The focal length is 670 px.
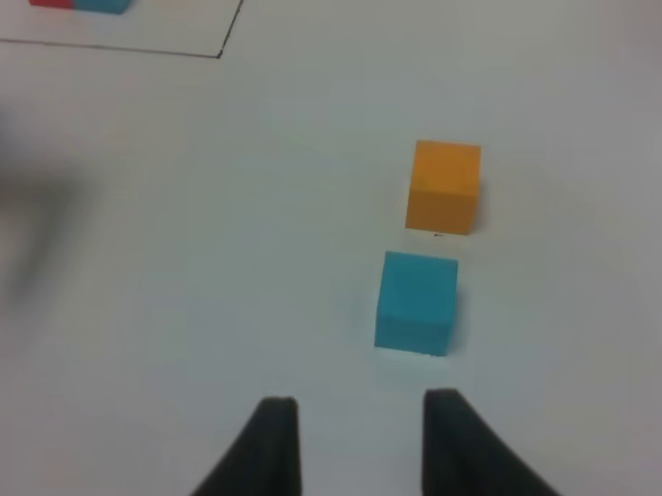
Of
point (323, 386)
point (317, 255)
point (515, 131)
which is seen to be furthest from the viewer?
point (515, 131)

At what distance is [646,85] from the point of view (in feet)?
1.69

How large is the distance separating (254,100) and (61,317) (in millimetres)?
220

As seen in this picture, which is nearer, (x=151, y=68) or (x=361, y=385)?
(x=361, y=385)

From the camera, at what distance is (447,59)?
21.39 inches

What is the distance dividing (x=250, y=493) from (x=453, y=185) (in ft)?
1.11

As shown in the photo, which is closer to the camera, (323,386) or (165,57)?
(323,386)

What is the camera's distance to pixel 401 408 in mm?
358

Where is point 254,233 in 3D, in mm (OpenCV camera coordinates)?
(-49, -9, 436)

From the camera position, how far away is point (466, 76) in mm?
529

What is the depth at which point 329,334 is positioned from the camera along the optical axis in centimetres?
38.8

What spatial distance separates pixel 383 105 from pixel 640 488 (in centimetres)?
30.9

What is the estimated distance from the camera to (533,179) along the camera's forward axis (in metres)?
0.46

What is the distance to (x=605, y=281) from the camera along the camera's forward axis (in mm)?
406

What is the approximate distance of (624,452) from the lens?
1.116ft

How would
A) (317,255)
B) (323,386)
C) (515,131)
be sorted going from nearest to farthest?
(323,386) → (317,255) → (515,131)

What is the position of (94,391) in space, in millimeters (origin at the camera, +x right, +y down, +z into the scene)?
(-129, 78, 368)

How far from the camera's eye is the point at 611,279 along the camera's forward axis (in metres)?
0.41

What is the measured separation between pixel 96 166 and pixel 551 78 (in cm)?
34.4

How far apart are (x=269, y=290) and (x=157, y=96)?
0.21 meters

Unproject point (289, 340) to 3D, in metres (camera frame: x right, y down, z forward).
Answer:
(-0.024, 0.053, 0.385)

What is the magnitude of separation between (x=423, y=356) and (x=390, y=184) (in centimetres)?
13.5
